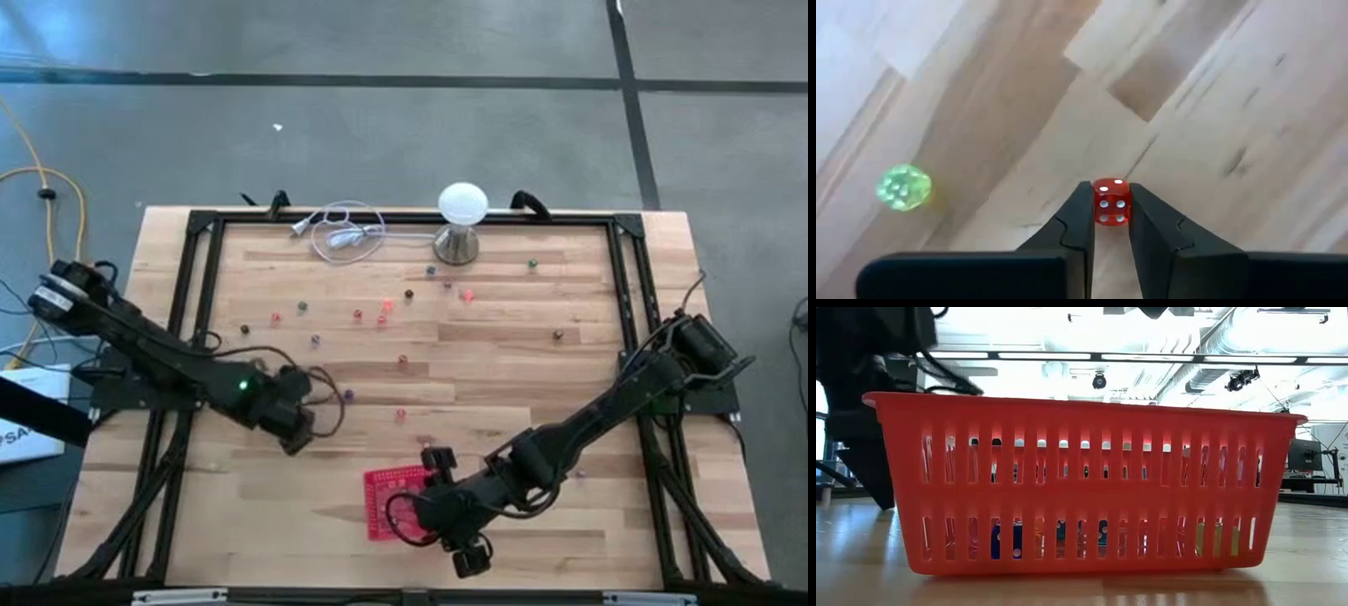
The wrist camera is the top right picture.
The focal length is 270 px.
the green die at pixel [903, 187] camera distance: 4.5 in
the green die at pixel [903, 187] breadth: 0.8 in
